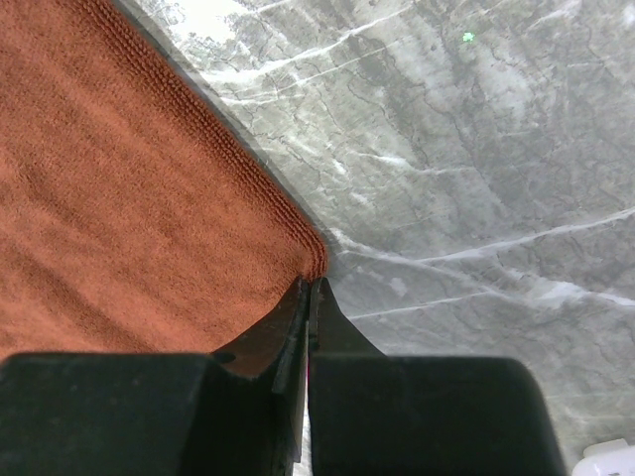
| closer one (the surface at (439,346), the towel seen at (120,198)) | the towel seen at (120,198) |
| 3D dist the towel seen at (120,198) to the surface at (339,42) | 9.2 cm |
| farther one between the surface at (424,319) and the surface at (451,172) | the surface at (424,319) |
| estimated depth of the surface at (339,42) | 10.3 cm |
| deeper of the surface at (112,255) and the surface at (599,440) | the surface at (599,440) |
